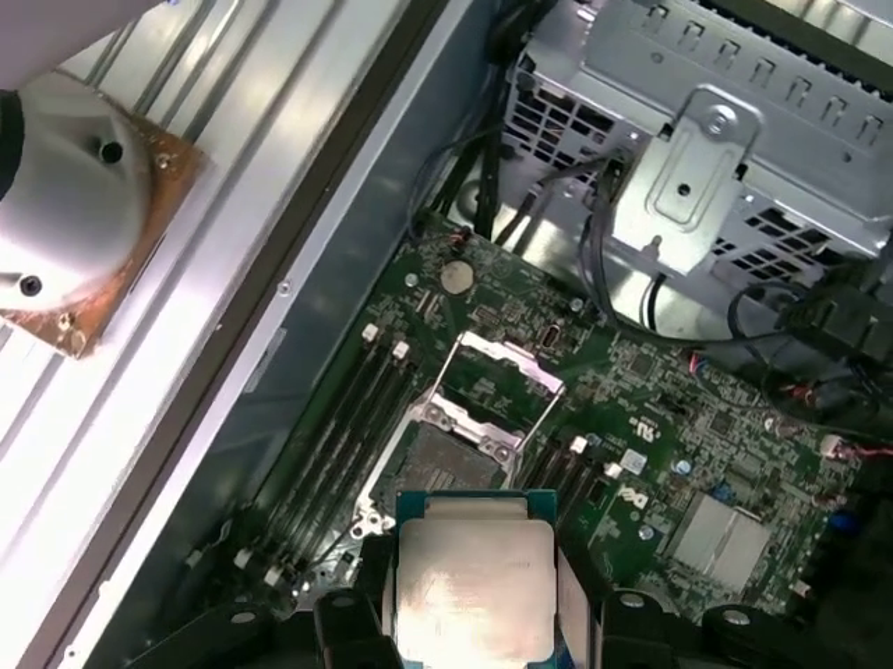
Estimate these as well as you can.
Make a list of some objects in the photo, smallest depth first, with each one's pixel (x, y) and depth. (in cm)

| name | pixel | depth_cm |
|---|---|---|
| green motherboard | [689, 492] | 32.6 |
| copper mounting plate | [73, 331] | 34.9 |

